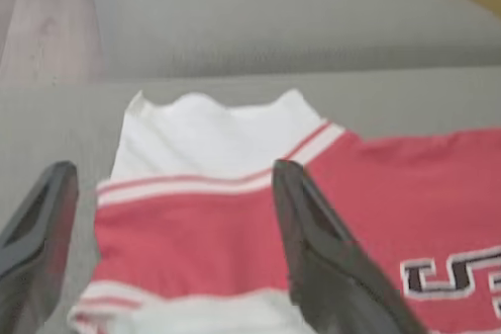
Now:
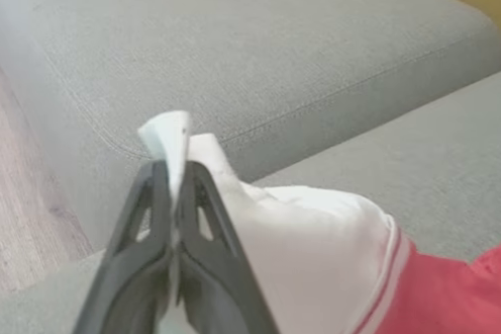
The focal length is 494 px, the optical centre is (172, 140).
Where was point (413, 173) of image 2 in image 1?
[369, 85]
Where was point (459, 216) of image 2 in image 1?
[382, 106]
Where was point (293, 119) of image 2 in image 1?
[308, 56]
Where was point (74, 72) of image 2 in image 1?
out of view
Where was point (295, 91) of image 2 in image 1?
[319, 36]
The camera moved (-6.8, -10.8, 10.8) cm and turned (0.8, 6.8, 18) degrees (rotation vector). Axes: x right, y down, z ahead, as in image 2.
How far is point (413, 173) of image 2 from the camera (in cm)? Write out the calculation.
Match in image 1: (369, 85)
Lens distortion: small
Corrected for the turn = (369, 85) rotated by (-0.8, -6.8, -18) degrees = (280, 47)
Disparity in x = 280 - 413 = -133 px
Pixels from centre = 280 - 172 = 108 px
Depth = (focal length * move right - pixels from centre * move ahead) / disparity = (494 * (-6.8) - 108 * 10.8) / (-133) = (-3359.2 - 1166.4) / (-133) = -4525.6 / (-133) = 34.0 cm
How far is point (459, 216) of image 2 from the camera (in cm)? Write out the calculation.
Match in image 1: (382, 106)
Lens distortion: small
Corrected for the turn = (382, 106) rotated by (-0.8, -6.8, -18) degrees = (298, 62)
Disparity in x = 298 - 459 = -161 px
Pixels from centre = 298 - 172 = 126 px
Depth = (focal length * move right - pixels from centre * move ahead) / disparity = (494 * (-6.8) - 126 * 10.8) / (-161) = (-3359.2 - 1360.8) / (-161) = -4720 / (-161) = 29.3 cm
